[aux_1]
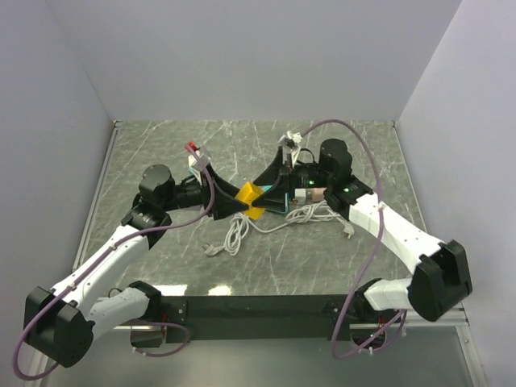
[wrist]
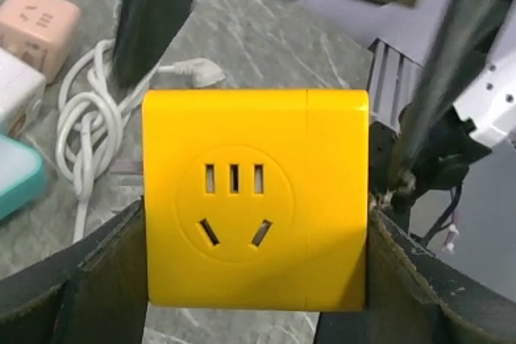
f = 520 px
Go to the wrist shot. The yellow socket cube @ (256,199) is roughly 6 cm across.
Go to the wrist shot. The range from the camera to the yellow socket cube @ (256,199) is 13 cm.
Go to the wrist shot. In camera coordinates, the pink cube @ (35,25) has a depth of 42 cm.
